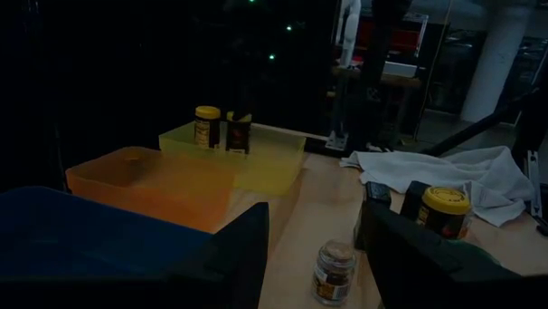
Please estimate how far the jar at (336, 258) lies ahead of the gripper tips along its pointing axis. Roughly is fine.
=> 6 in along the approach axis.
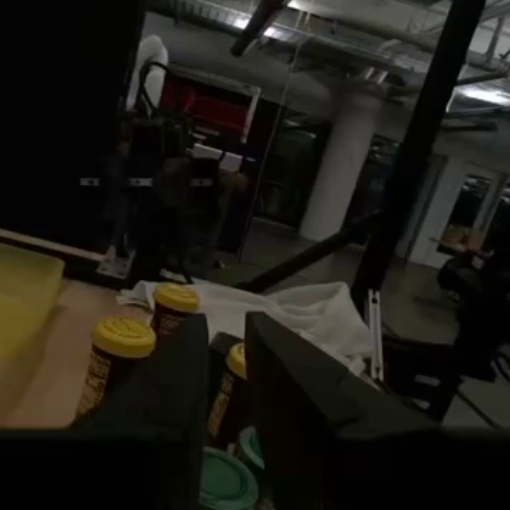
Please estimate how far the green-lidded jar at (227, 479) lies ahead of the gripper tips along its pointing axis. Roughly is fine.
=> 3 in along the approach axis.
